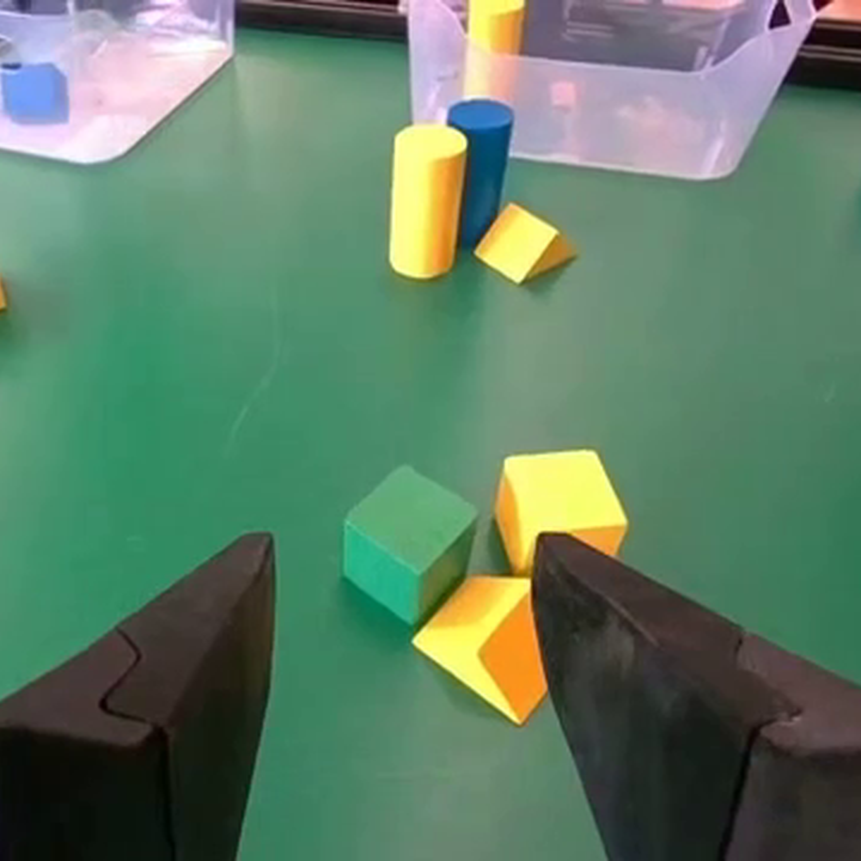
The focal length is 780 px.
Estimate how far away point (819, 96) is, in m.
0.482
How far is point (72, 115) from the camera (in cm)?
41.7
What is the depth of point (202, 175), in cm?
42.6
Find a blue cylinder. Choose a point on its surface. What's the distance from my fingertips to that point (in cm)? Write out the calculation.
Where the fingertips would meet: at (414, 573), depth ≈ 11.0 cm
Blue cylinder: at (481, 163), depth ≈ 34.2 cm
Ahead = object depth - fingertip depth = 34.2 - 11.0 = 23.2 cm
Right of the fingertips ≈ 5.2 cm
Down from the fingertips ≈ -14.0 cm
Total distance = sqrt(ahead^2 + right^2 + down^2) = sqrt(23.2^2 + 5.2^2 + (-14.0)^2) = 27.6 cm
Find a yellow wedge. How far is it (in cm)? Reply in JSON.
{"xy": [481, 644], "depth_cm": 21.4}
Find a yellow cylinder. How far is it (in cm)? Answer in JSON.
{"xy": [426, 202], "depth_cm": 32.9}
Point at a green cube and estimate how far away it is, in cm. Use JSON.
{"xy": [407, 539], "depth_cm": 22.4}
